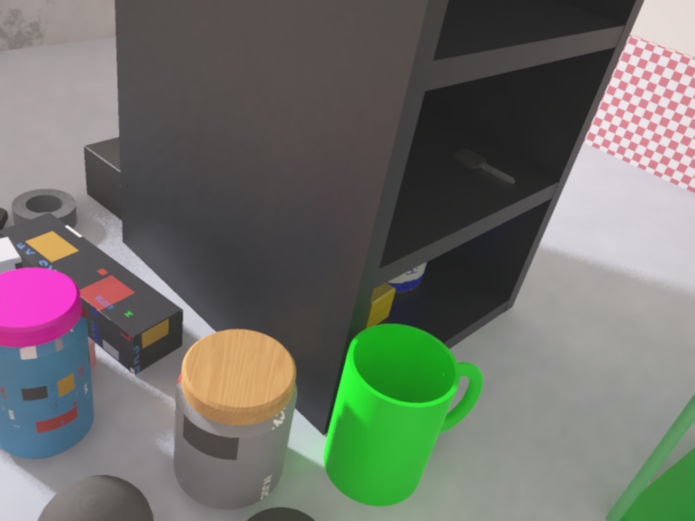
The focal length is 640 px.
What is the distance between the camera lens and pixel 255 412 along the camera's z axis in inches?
13.99

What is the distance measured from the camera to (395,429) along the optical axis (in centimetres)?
38.2

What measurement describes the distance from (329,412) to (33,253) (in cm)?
26.9

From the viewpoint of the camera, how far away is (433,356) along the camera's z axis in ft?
1.399

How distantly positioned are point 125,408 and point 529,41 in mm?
363

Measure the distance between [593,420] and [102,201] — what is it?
50.2 centimetres

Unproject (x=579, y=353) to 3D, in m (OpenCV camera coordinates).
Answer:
(0.216, 0.087, 0.595)

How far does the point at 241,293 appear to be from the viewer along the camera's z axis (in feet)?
1.588

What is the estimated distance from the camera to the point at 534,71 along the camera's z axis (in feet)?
1.720

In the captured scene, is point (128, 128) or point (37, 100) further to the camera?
point (37, 100)

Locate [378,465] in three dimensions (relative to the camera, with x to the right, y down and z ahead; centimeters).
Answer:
(1.9, 12.9, 40.3)

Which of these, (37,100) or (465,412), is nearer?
(465,412)

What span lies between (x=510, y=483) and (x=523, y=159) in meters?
0.268

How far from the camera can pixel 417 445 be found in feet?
1.299

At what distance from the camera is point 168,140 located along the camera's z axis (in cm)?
48.9

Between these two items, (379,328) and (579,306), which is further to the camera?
(579,306)

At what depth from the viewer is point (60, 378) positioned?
1.235ft
